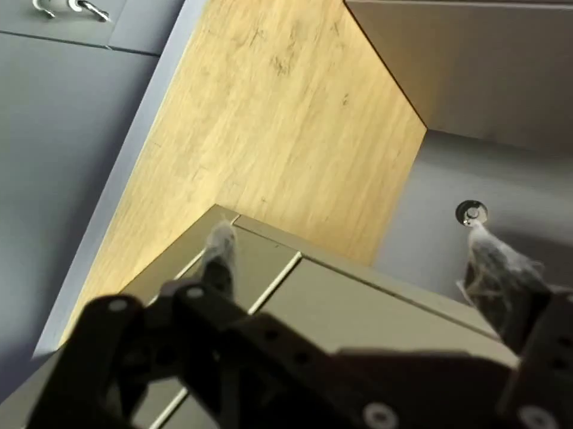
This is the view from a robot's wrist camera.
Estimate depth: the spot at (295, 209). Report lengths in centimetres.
61.4cm
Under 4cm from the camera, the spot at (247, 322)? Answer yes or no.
no
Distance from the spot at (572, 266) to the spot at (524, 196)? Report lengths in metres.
0.203m
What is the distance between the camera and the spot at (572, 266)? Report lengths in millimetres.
1110mm
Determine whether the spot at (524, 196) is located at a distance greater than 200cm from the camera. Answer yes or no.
no
